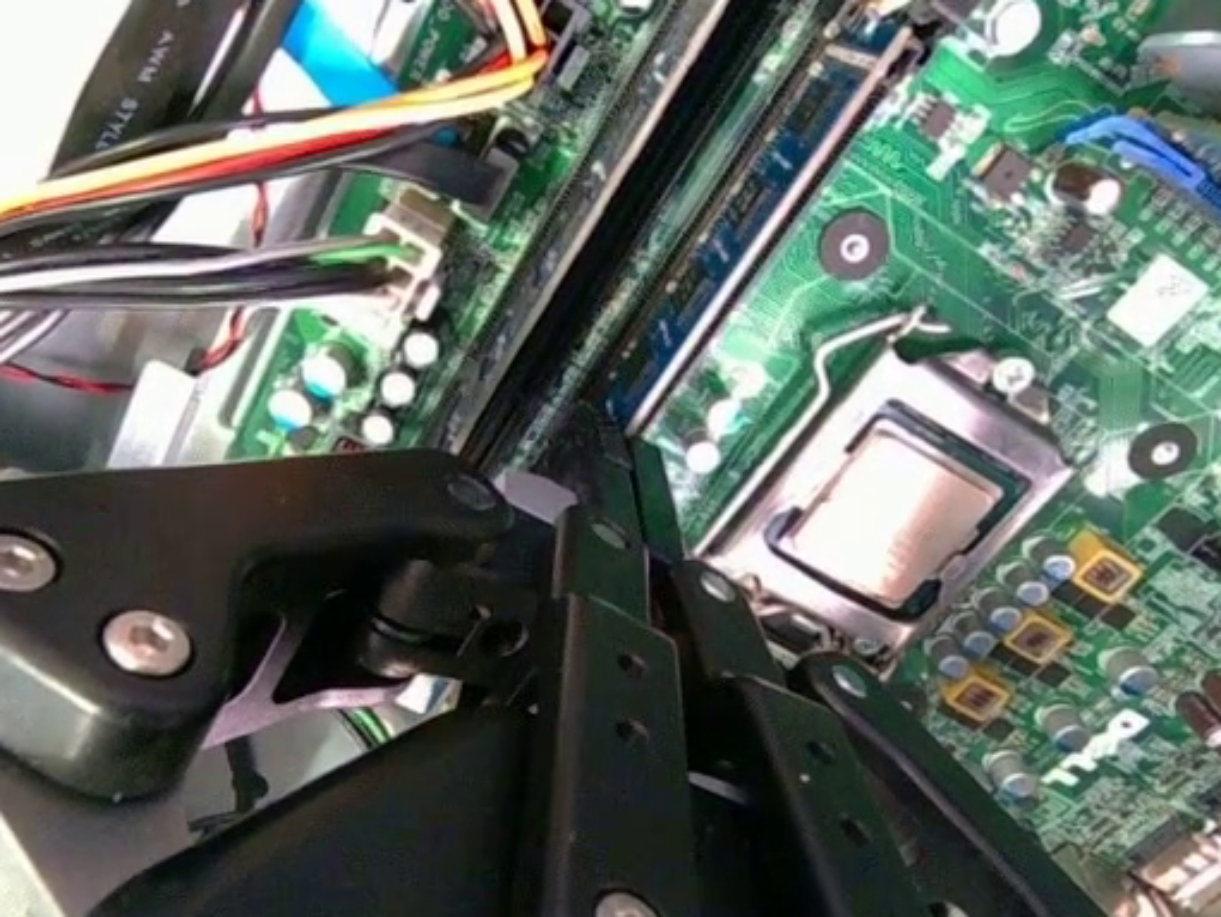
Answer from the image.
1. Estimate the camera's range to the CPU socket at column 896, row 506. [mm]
~181 millimeters
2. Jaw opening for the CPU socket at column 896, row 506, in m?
~0.056 meters
